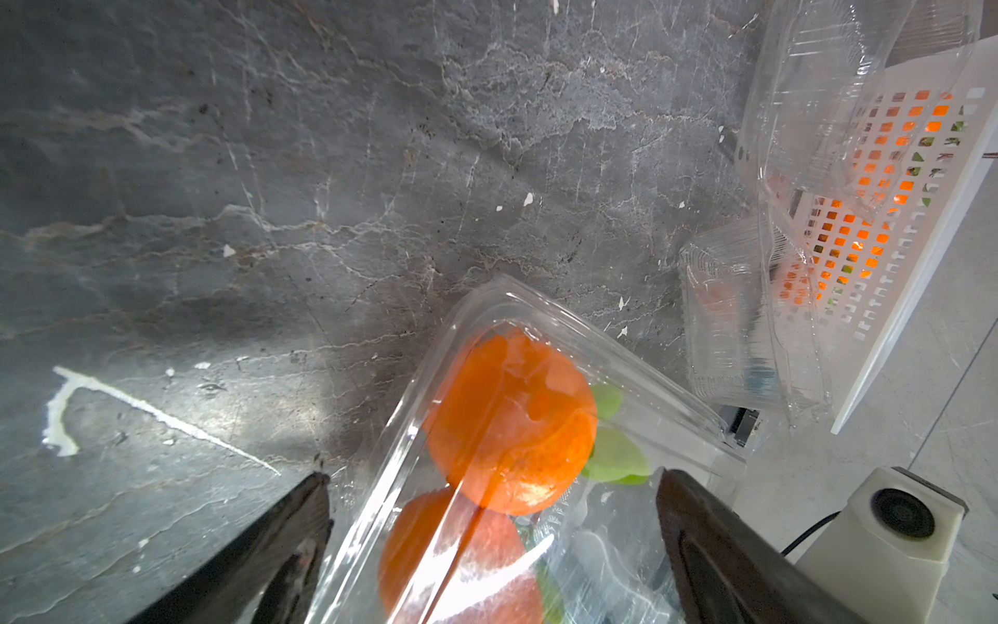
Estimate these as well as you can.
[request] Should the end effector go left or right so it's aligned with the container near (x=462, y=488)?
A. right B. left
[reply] B
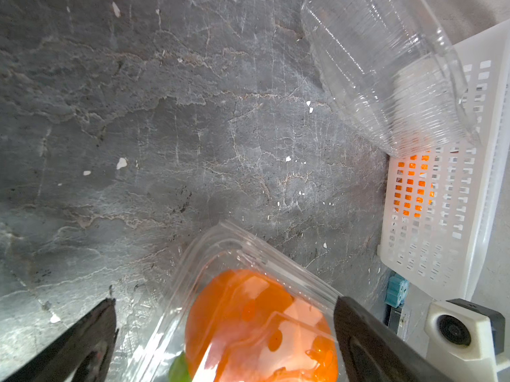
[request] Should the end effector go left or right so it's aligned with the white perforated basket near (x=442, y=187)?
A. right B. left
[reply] A
